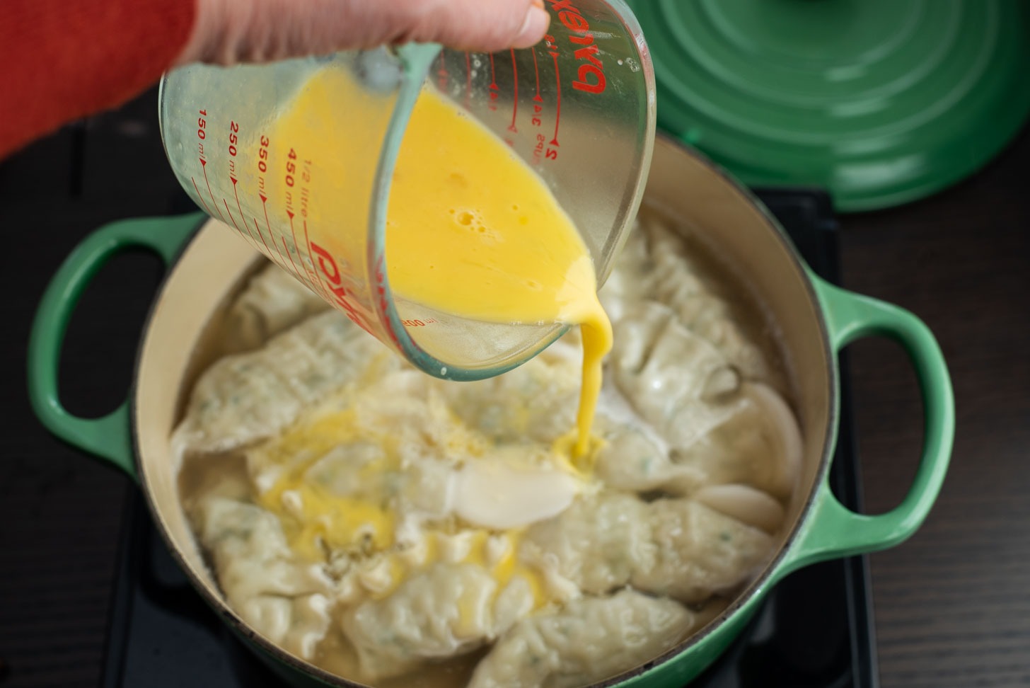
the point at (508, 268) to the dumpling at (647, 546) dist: 11.1 centimetres.
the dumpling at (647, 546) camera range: 48.5 centimetres.
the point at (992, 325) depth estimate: 57.3 centimetres.
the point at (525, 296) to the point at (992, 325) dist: 23.0 centimetres.
